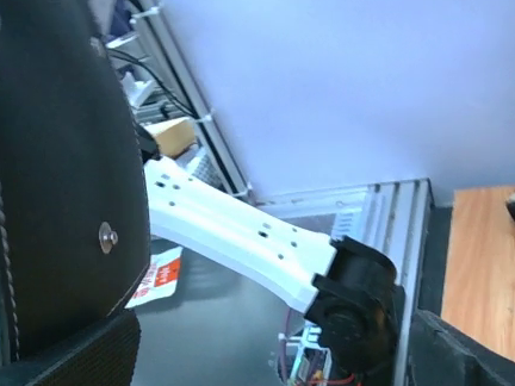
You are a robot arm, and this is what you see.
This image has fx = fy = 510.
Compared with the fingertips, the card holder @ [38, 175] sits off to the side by 1.9 in left.
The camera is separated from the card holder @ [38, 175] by 4.3 in.
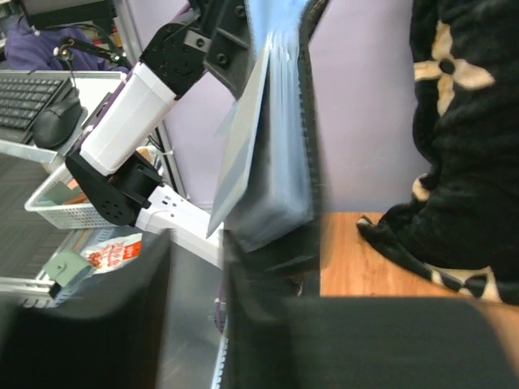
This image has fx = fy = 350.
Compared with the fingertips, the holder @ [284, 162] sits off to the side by 1.0 in right.
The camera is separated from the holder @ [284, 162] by 3.9 in.
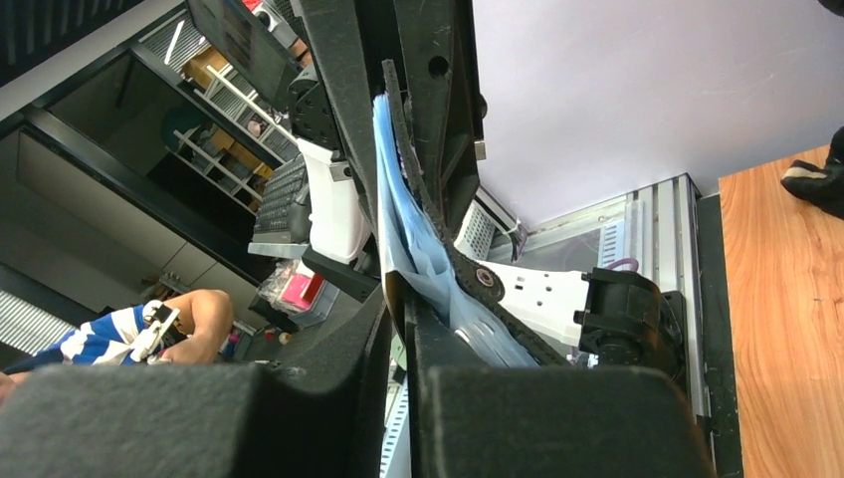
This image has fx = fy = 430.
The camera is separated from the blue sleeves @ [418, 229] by 4.2 in.
